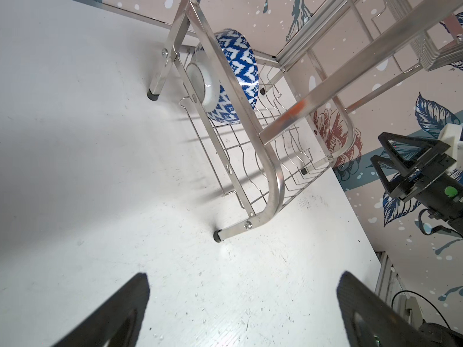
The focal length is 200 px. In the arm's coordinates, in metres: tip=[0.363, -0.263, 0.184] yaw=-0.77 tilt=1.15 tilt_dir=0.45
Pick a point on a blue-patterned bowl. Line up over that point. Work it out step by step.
Blue-patterned bowl: at (211, 93)
Spot straight below the gripper: (143, 293)
Gap right in the picture ≈ 0.007 m
Gap up in the picture ≈ 0.207 m
Picture right, in the arm's axes = (cos(yaw), sin(yaw)) = (cos(-0.77), sin(-0.77)) = (0.718, -0.696)
Picture up, in the arm's axes = (-sin(yaw), cos(yaw)) = (0.696, 0.718)
Move = gap right * picture right + gap up * picture up = 0.007 * (0.718, -0.696) + 0.207 * (0.696, 0.718) = (0.149, 0.144) m
Target = tip + move = (0.363, -0.263) + (0.149, 0.144) = (0.512, -0.119) m
Distance to move = sqrt(0.149^2 + 0.144^2) = 0.207 m
Lined up to begin with (within 0.02 m)? 0.207 >= 0.02, so no
